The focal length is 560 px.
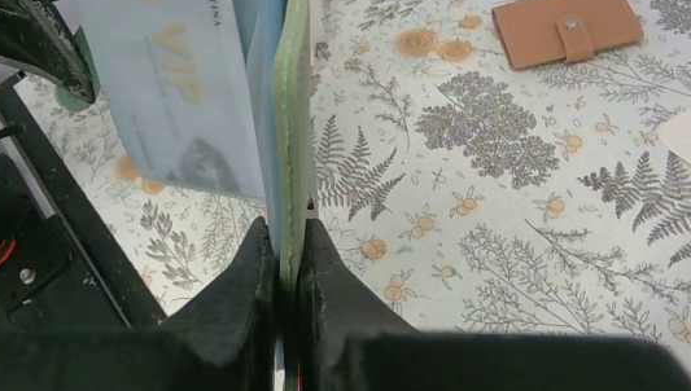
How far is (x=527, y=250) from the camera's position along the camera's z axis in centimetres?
41.1

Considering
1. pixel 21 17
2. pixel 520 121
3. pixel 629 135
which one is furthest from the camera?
pixel 520 121

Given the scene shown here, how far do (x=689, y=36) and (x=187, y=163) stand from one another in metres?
0.457

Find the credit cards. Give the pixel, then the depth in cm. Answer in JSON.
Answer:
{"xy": [170, 60], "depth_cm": 15.7}

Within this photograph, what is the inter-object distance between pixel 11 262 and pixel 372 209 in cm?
34.0

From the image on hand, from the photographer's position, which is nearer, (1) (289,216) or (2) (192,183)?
(1) (289,216)

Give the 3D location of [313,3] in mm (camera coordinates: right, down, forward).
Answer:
(-33, -195, 557)

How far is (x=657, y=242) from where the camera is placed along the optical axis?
0.394 m

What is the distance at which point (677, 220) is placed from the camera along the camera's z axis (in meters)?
0.399

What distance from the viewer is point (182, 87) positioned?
0.163m

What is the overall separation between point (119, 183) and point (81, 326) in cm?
14.5

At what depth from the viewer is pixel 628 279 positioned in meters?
0.386

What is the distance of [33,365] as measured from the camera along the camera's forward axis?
0.105ft

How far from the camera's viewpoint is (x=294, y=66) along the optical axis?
9.4 centimetres

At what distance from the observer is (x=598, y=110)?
457 millimetres

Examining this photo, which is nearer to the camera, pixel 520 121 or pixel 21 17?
pixel 21 17

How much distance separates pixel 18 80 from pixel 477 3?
1.882 ft

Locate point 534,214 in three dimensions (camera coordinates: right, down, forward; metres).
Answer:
(0.136, 0.013, 0.424)
